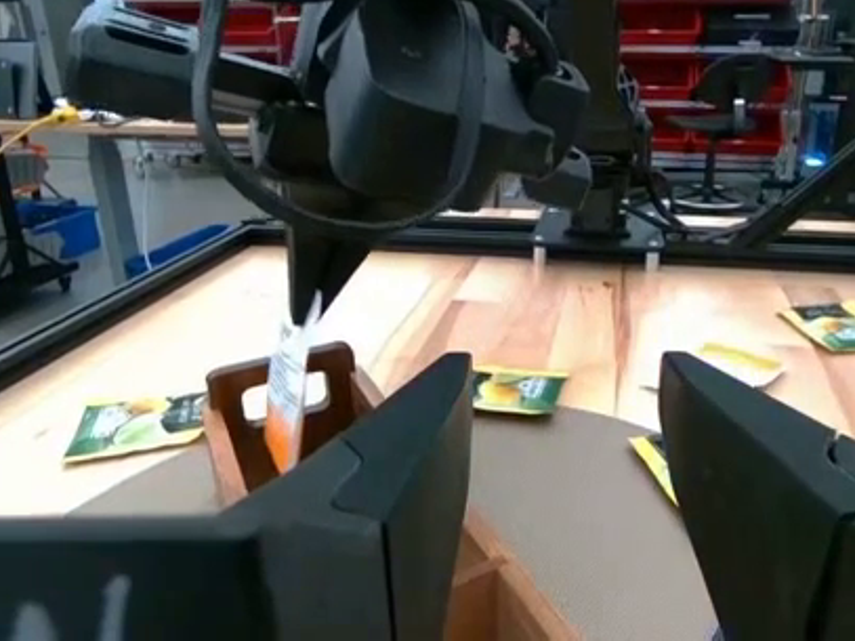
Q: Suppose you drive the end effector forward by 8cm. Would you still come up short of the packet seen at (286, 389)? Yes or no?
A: yes
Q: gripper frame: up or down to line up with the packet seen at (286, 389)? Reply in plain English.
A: To aim directly at the packet seen at (286, 389), the end effector must shift, in its own frame, down.
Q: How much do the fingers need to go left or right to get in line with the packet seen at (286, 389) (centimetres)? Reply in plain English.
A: The left-right offset of the packet seen at (286, 389) with respect to the end effector is 10.1cm left.
